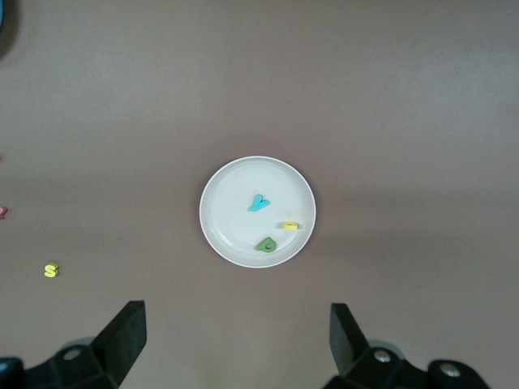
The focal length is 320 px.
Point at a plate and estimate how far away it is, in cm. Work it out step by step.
Pixel: (256, 194)
Endpoints: (199, 212), (315, 212)
Size in pixels = 315 - 199 = 116 px
Physical size ≈ 19.8 cm
Distance = focal length * physical size / size in pixels = 320 * 19.8 / 116 = 54.6 cm
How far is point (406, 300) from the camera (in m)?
0.60
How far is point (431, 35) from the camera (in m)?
0.50
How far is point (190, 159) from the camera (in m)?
0.54
